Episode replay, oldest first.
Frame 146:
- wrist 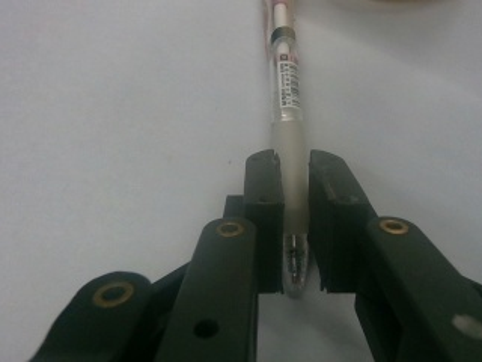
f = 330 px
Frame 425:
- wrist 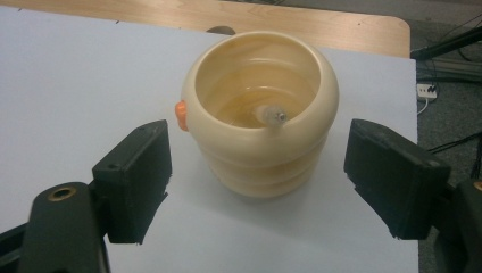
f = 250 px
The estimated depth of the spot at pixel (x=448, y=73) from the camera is 1.073 m.
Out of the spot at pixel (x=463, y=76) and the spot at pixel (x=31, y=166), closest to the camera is the spot at pixel (x=31, y=166).
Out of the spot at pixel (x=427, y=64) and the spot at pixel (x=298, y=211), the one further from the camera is the spot at pixel (x=427, y=64).
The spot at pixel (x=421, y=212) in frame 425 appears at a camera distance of 0.074 m.
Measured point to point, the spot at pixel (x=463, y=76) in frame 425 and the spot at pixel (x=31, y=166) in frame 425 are 1.458 m apart.
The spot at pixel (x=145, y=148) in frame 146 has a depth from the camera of 0.125 m.
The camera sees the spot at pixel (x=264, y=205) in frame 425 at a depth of 0.212 m.
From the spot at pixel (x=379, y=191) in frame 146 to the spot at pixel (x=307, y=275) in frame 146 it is 0.043 m.
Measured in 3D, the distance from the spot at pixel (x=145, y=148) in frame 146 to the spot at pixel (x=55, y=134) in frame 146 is 0.037 m.
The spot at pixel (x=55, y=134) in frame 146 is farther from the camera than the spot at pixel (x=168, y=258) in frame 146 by 0.024 m.
